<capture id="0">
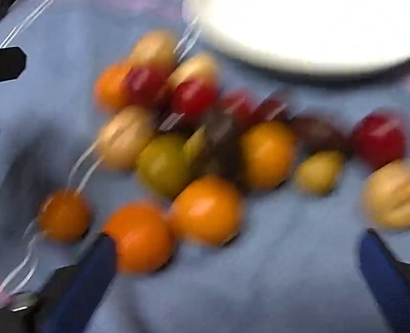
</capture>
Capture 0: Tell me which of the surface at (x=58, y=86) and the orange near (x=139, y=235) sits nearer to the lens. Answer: the orange near (x=139, y=235)
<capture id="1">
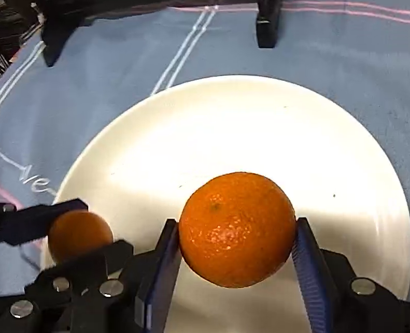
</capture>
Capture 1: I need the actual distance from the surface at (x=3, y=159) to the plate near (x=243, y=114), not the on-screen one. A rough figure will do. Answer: 0.31 m
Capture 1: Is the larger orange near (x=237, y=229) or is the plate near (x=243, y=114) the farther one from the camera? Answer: the plate
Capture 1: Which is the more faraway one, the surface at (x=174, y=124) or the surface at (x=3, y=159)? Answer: the surface at (x=3, y=159)
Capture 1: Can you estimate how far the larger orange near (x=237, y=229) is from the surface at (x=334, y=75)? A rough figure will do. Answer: 0.21 m
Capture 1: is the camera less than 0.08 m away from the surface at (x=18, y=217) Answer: nope
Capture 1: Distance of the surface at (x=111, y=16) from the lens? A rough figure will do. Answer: 0.44 m
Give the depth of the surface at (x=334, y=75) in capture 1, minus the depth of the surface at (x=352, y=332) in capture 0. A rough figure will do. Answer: 0.10 m
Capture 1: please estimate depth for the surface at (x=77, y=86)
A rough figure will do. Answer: 0.37 m
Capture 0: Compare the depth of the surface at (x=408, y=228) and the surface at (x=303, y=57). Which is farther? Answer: the surface at (x=303, y=57)
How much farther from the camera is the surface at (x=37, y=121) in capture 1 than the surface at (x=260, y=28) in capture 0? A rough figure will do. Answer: 0.08 m
